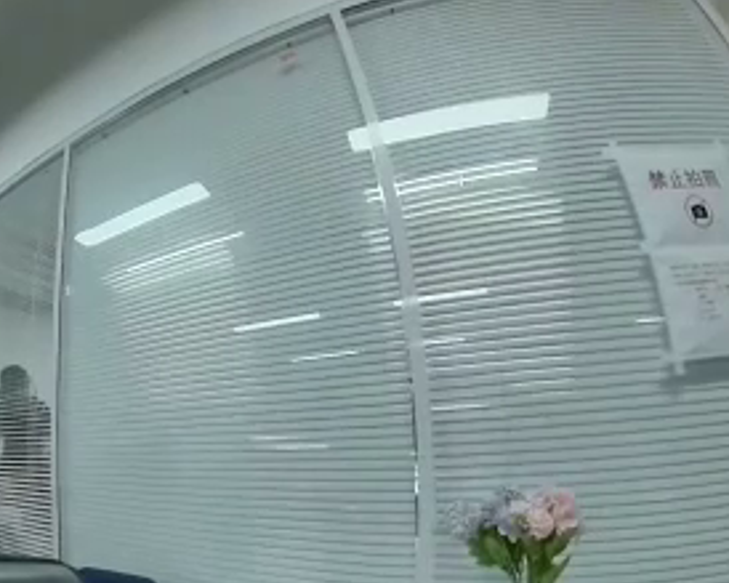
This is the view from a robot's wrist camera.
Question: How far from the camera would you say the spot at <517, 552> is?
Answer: 56.8 centimeters.

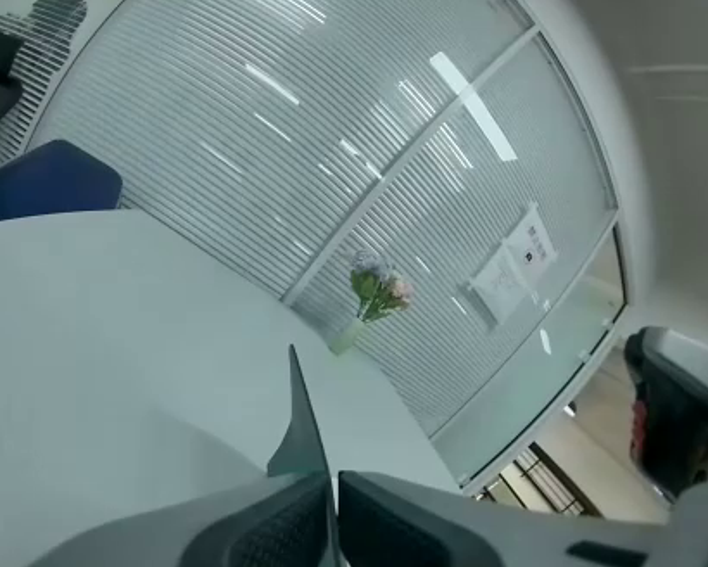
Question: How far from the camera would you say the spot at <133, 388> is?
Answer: 17.8 centimeters.

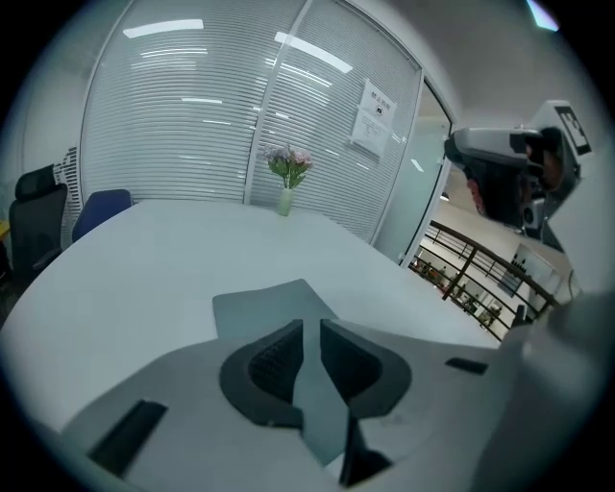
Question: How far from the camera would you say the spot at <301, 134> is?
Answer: 65.6 centimeters.

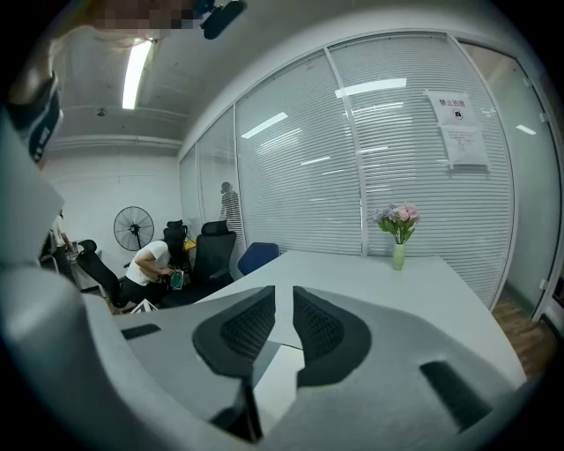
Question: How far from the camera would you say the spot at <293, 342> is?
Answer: 25.9 centimeters.

